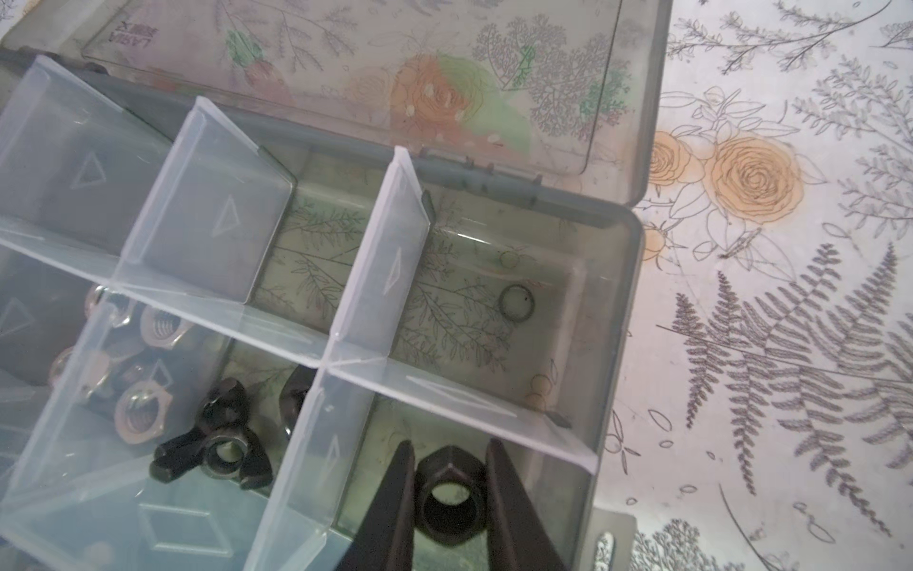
**Question:** What lateral offset do the fingertips have to make up to be aligned with the black nut at x=451, y=524, in millimeters? Number only. Positive means left.
**Answer:** -1

**Question:** Estimate the distance from the camera to the black nut at x=451, y=524. Give it in millimeters. Number only.
**Answer:** 90

